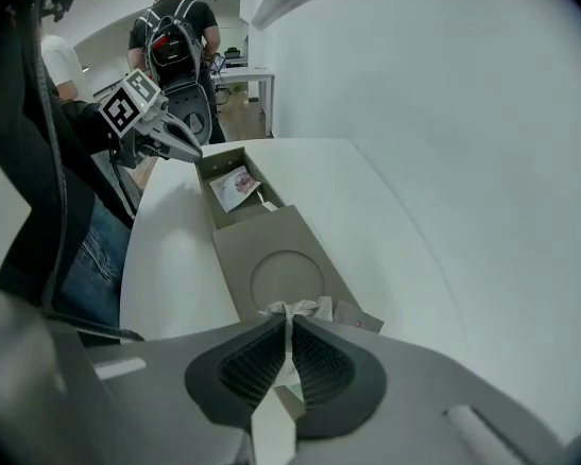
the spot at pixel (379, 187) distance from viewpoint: 0.375 metres
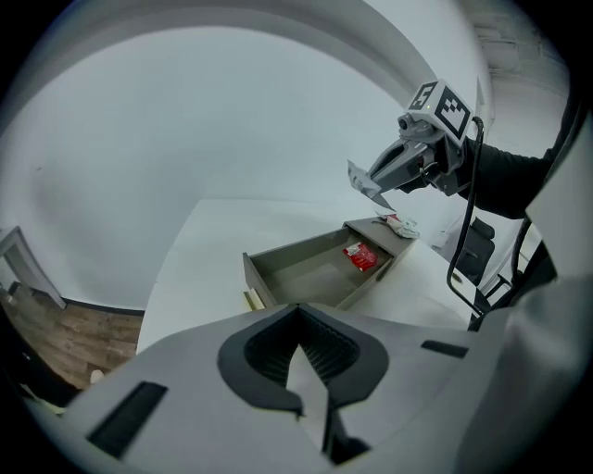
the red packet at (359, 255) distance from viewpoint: 0.261 metres
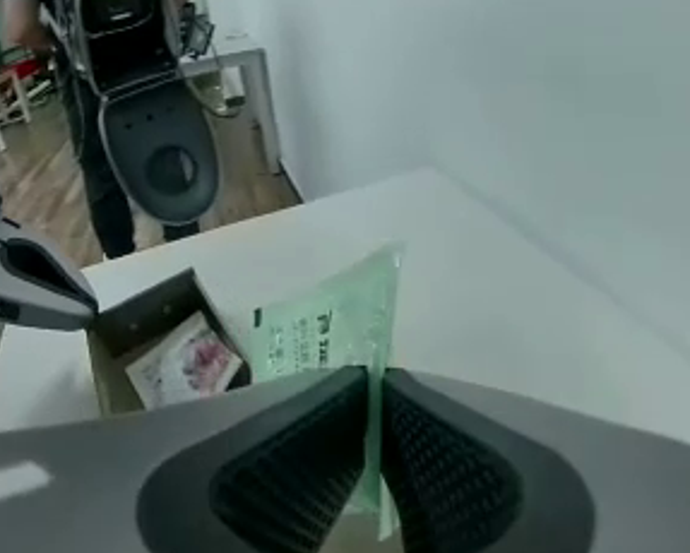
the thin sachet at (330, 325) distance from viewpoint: 0.137 metres
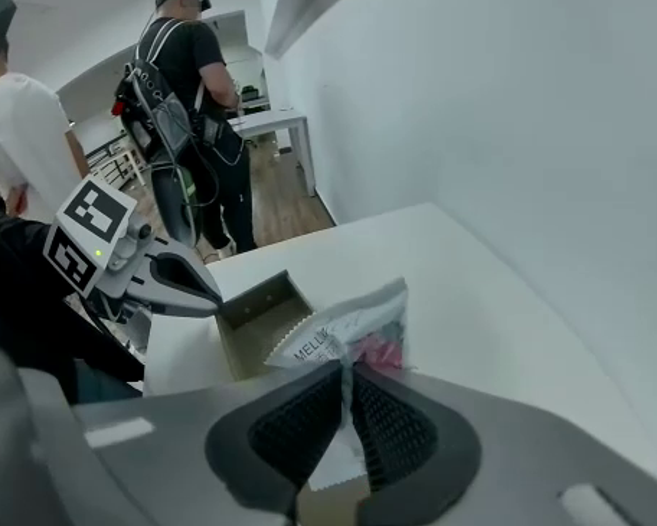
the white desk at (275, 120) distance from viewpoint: 1.587 metres
